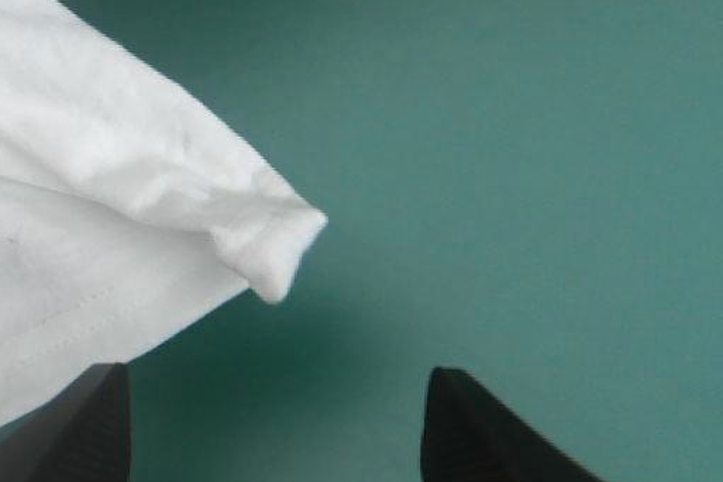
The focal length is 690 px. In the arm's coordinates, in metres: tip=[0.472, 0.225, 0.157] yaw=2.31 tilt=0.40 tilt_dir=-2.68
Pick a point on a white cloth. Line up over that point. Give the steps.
White cloth: pixel (38, 209)
Going straight down, the gripper lands at: (247, 355)
Offset right in the image ≈ -0.054 m
Offset up in the image ≈ 0.037 m
Image right, in the arm's axes = (cos(yaw), sin(yaw)) = (cos(2.31), sin(2.31)) = (-0.674, 0.739)
Image up, in the arm's axes = (-sin(yaw), cos(yaw)) = (-0.739, -0.674)
Move = offset right × image right + offset up × image up = -0.054 × (-0.674, 0.739) + 0.037 × (-0.739, -0.674) = (0.009, -0.065) m
New position = tip + move = (0.472, 0.225) + (0.009, -0.065) = (0.481, 0.160) m
Distance to move = √(0.009² + (-0.065)²) = 0.066 m
Lined up already (within 0.02 m)? 0.066 ≥ 0.02, so no
